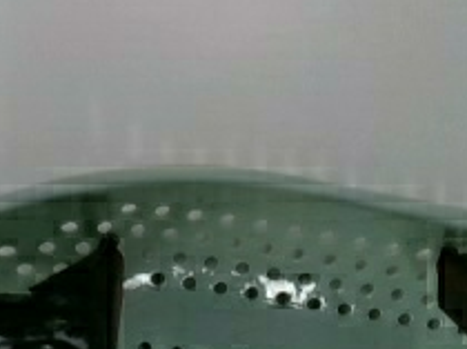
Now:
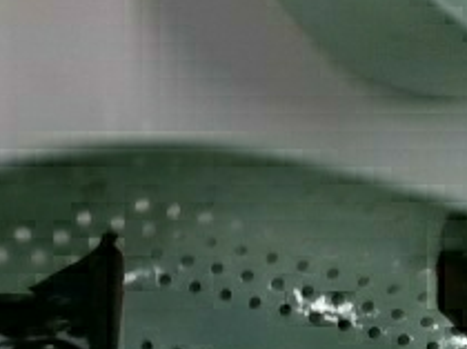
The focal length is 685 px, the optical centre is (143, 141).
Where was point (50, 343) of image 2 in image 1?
on the gripper
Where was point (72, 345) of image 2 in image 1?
on the gripper
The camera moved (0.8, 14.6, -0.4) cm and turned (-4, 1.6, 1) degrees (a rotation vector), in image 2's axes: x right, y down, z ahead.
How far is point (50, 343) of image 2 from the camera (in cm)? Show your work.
Same point in image 1: it moves with the camera, so can't triangulate
Depth by eye ≈ 10.5 cm
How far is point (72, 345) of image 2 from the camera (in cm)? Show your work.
Same point in image 1: it moves with the camera, so can't triangulate
Depth by eye ≈ 10.6 cm
